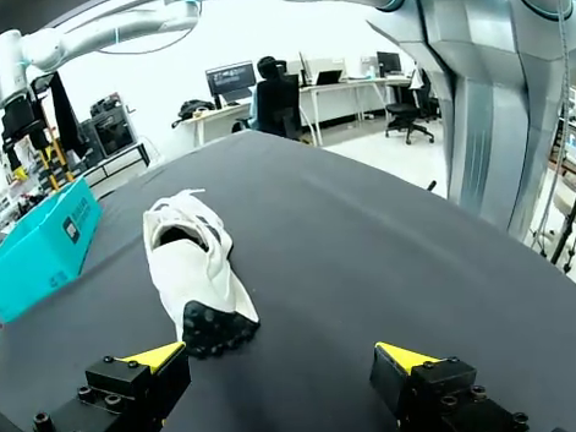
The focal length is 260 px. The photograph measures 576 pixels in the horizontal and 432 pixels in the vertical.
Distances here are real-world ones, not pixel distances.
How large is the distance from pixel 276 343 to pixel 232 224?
245 mm

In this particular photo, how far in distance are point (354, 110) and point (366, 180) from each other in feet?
12.97

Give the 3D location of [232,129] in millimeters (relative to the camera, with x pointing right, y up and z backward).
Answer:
(-615, 1003, -2794)

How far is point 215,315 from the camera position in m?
0.20

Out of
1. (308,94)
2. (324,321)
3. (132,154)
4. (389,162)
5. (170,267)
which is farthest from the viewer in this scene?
(308,94)

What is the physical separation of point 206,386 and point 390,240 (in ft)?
0.92

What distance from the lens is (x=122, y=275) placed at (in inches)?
14.43

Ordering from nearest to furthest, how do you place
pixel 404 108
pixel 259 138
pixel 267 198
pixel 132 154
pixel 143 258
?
1. pixel 143 258
2. pixel 267 198
3. pixel 259 138
4. pixel 132 154
5. pixel 404 108

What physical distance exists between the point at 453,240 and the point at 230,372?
317 mm

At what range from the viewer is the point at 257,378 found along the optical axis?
7.76 inches

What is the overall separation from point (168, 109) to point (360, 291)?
3200 millimetres

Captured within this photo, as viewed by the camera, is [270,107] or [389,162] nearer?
[270,107]

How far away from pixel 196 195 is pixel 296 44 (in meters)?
3.47

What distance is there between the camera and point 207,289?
0.20m

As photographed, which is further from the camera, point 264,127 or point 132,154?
point 132,154

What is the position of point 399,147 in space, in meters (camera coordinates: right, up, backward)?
(1.307, 0.841, -2.794)

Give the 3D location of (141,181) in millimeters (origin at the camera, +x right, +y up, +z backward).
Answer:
(-521, 137, -815)

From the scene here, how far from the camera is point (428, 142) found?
287.1cm

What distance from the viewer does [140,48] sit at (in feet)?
7.23

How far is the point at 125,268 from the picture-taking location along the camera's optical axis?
384 mm

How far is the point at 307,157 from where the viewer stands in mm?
643

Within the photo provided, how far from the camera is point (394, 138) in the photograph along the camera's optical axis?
3101mm

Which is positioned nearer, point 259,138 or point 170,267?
point 170,267
